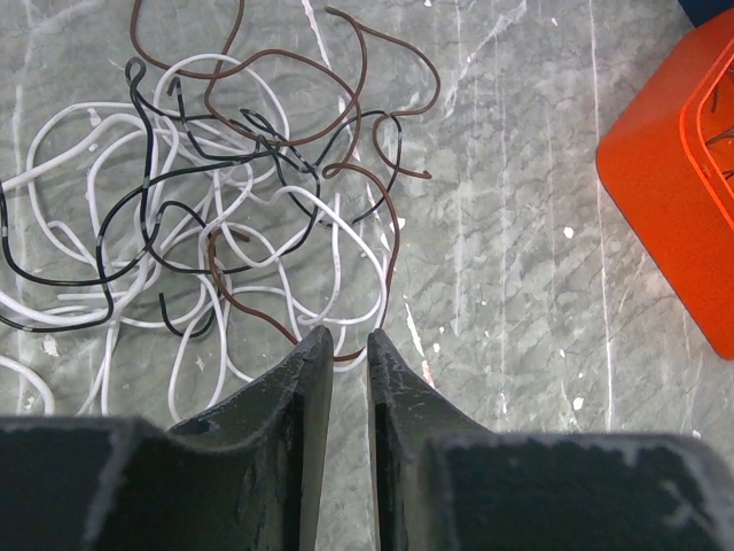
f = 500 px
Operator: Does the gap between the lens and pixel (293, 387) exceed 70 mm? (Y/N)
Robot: Y
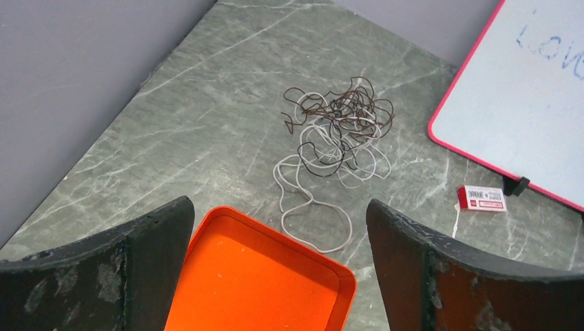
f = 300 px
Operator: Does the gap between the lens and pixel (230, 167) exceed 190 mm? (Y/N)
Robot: Y
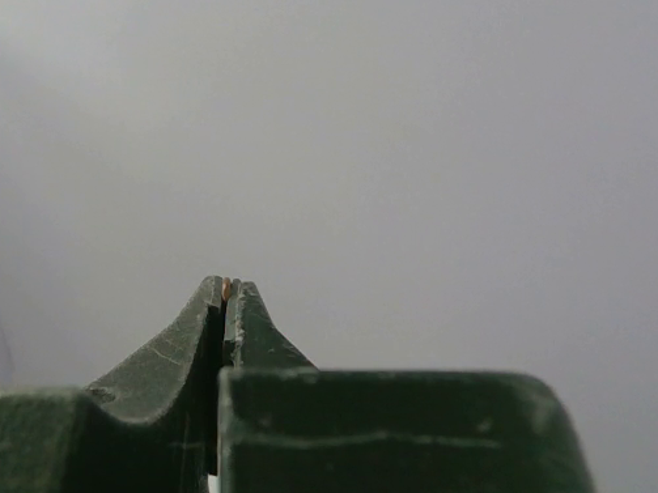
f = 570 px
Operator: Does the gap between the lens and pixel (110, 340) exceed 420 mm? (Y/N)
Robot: Y
